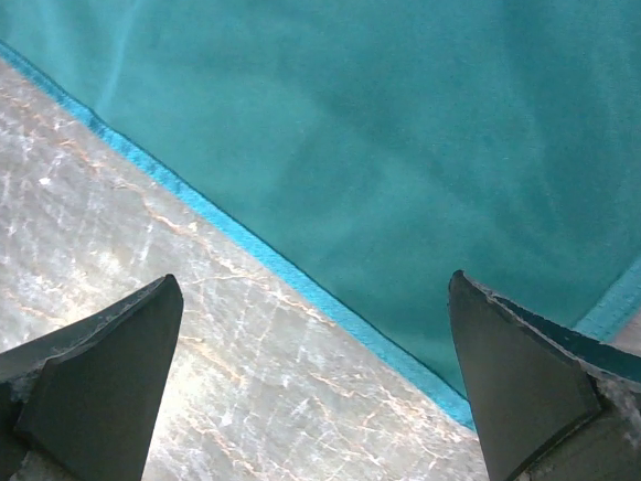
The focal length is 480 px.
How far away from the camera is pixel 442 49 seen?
0.566ft

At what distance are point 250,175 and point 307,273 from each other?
0.050m

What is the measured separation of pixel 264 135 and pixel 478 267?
104 millimetres

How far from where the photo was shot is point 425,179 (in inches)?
7.13

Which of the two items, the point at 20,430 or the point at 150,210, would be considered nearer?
the point at 20,430

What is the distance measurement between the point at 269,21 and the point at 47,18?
0.137 m

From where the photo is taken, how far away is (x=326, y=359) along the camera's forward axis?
20.9cm

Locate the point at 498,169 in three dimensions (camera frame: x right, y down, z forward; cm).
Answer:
(6.4, -2.6, 17.0)

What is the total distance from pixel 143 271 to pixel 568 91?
0.205 metres

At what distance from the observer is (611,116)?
0.154 metres

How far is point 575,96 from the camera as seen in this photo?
6.21 inches

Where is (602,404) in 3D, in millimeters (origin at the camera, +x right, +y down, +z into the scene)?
(41, 24, 70)

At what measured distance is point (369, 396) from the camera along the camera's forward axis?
203mm

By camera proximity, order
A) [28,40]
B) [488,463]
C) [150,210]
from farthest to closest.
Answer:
[28,40] → [150,210] → [488,463]

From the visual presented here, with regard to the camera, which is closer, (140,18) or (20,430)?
(20,430)

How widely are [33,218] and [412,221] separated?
8.70 inches

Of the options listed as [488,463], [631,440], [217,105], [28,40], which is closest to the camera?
[631,440]

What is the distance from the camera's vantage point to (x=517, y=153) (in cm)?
16.7

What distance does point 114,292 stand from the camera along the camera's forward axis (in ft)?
0.839

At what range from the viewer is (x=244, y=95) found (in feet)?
0.683

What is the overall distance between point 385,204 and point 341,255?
0.028 m

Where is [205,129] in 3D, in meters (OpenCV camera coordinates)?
(-0.053, -0.051, 0.218)
